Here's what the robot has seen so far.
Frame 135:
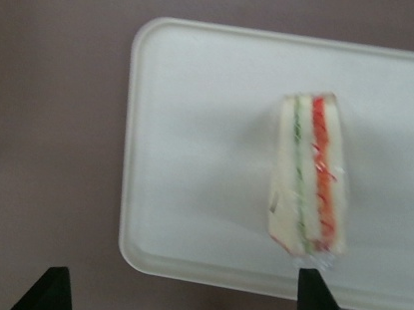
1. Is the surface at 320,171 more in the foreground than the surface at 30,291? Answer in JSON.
{"result": false}
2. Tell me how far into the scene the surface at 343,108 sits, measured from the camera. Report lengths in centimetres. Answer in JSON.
{"result_cm": 35.8}
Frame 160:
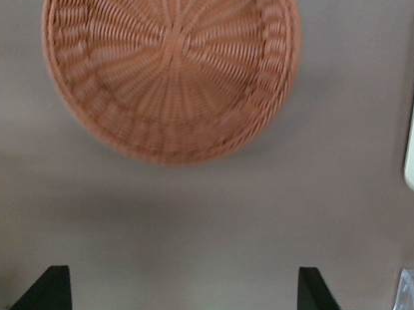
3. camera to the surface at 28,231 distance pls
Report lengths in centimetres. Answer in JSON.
{"result_cm": 61.0}
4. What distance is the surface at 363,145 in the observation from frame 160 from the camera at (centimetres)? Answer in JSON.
{"result_cm": 53.4}
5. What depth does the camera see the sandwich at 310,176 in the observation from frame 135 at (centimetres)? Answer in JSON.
{"result_cm": 31.5}
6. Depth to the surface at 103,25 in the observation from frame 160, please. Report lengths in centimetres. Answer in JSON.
{"result_cm": 47.4}
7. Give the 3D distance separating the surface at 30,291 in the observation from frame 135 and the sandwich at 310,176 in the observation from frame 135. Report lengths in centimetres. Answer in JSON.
{"result_cm": 23.6}
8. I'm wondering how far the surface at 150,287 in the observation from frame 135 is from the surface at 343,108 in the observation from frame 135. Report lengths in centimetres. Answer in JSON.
{"result_cm": 28.5}
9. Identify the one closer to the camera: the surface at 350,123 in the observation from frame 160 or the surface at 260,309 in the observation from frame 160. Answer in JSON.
{"result": "surface at 350,123 in the observation from frame 160"}
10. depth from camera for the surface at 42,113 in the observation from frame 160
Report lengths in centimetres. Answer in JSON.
{"result_cm": 53.3}
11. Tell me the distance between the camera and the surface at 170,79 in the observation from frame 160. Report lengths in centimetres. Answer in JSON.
{"result_cm": 49.5}
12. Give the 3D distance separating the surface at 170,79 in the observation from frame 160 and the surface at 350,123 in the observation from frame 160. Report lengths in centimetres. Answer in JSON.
{"result_cm": 25.0}
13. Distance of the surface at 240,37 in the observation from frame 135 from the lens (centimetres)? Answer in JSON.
{"result_cm": 35.1}
